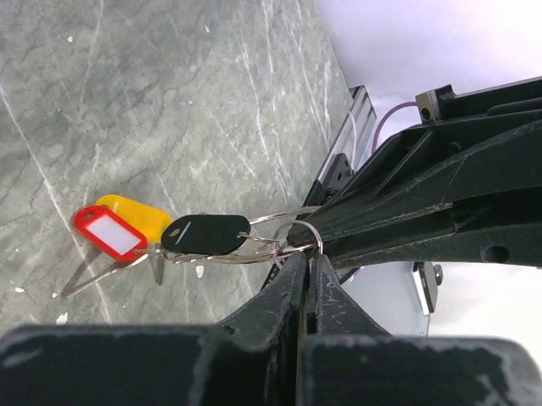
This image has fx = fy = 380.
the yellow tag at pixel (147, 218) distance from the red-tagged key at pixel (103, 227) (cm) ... 3.0
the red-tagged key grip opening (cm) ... 2.2
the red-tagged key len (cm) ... 4.4
